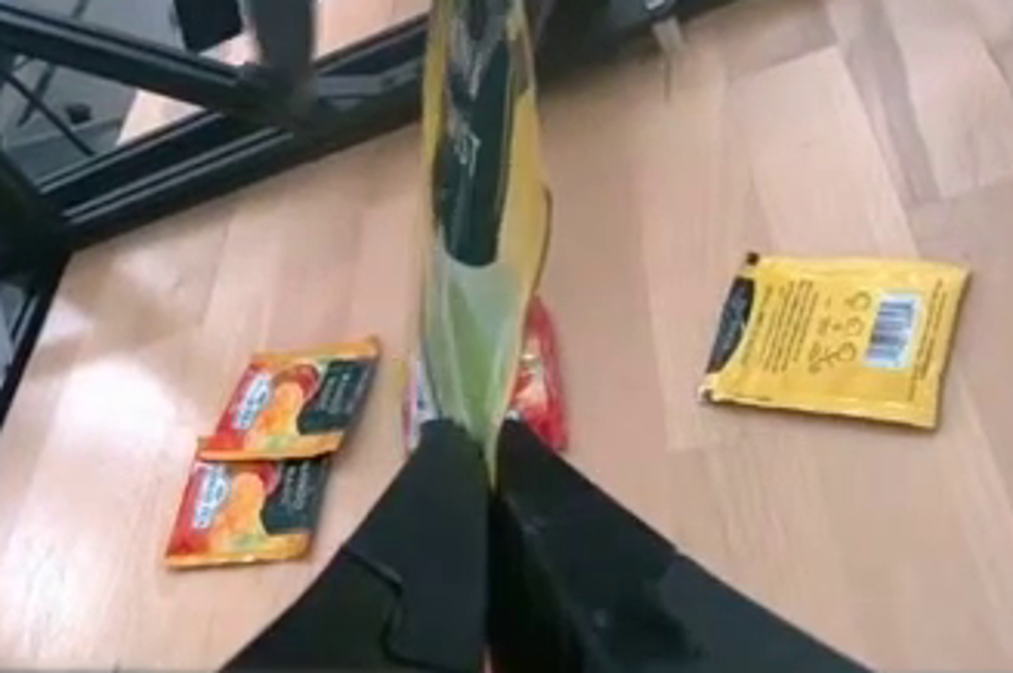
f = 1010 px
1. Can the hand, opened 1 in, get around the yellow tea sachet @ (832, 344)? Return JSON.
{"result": false}
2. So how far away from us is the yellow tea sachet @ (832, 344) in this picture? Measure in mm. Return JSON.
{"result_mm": 335}
